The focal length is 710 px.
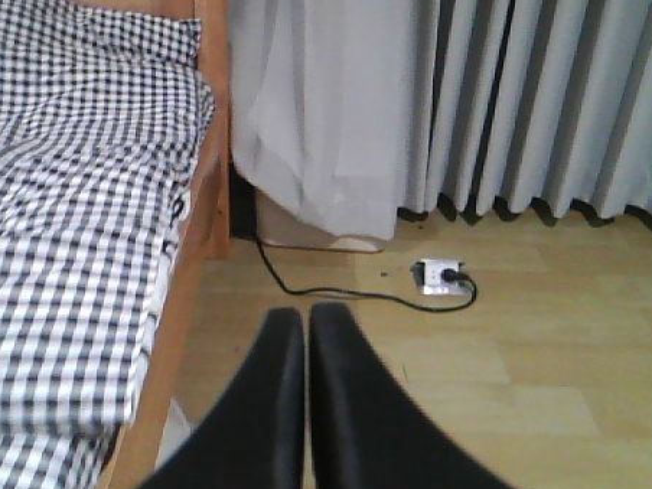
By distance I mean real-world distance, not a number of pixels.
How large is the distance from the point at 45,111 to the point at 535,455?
104.0 cm

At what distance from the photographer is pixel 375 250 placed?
1.819 m

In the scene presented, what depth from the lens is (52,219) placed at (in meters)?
0.815

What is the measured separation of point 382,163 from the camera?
65.73 inches

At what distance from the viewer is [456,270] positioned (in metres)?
1.718

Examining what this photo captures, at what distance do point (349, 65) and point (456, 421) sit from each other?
77.7 centimetres

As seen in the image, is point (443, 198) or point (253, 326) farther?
point (443, 198)

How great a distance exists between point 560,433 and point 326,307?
4.491ft

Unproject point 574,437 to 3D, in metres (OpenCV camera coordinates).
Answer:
(0.450, 0.348, 1.366)

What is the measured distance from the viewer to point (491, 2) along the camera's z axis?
164.1 cm

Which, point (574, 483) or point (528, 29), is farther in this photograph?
point (528, 29)

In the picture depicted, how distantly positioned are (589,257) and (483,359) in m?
0.520

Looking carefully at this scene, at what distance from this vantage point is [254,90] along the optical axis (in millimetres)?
1594

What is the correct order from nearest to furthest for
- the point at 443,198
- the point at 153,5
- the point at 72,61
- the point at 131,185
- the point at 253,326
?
the point at 131,185, the point at 72,61, the point at 153,5, the point at 253,326, the point at 443,198

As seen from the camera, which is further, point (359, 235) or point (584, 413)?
point (359, 235)

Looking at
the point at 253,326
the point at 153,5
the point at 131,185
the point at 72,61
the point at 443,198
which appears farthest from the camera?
the point at 443,198

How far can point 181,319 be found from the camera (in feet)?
3.550

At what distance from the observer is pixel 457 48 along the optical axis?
1686 millimetres

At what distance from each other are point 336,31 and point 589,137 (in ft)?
2.423

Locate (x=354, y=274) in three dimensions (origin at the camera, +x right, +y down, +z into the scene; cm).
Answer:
(6.7, 7.3, 173.7)

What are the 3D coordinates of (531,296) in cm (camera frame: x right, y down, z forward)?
(47.8, 11.9, 171.2)

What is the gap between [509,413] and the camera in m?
1.404

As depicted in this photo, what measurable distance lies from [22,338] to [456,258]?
1287mm
